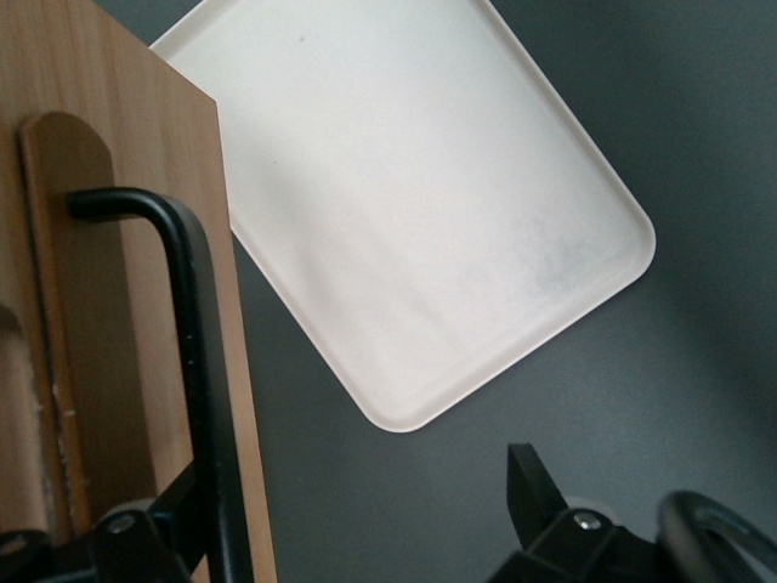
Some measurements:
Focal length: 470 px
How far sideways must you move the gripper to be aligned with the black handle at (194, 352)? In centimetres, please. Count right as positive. -4.0
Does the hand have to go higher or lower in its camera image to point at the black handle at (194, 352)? up
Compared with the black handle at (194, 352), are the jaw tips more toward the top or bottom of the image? bottom
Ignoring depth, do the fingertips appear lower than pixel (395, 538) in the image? no
